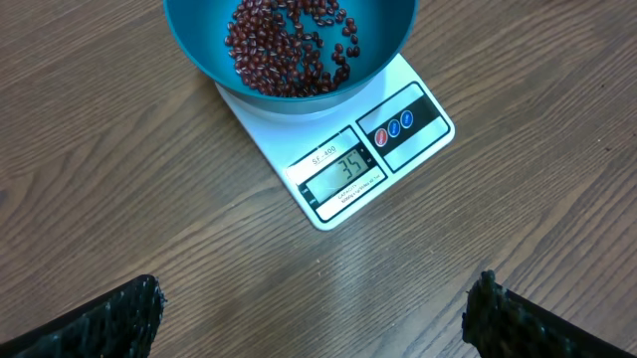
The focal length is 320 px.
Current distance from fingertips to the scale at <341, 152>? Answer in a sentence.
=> The Euclidean distance from the gripper fingertips to the scale at <341, 152> is 19 centimeters.
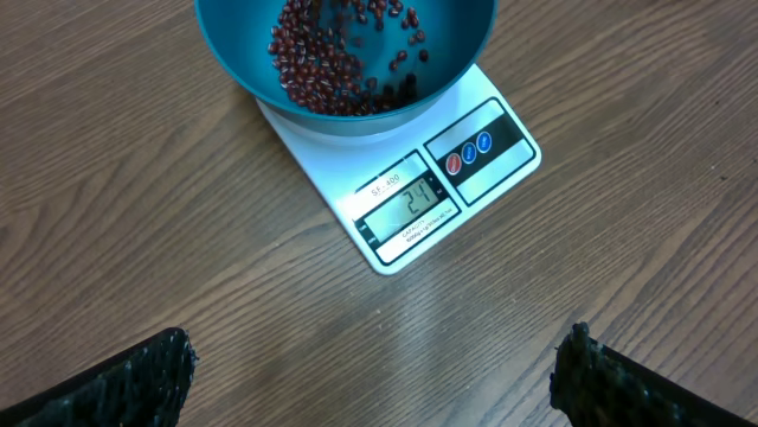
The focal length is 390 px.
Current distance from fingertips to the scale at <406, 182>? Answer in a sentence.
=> The Euclidean distance from the gripper fingertips to the scale at <406, 182> is 19 centimeters.
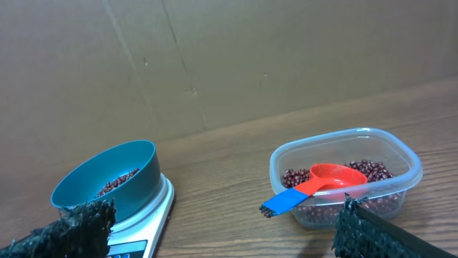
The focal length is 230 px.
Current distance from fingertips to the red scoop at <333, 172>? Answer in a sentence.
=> The Euclidean distance from the gripper fingertips to the red scoop at <333, 172> is 26 centimeters.
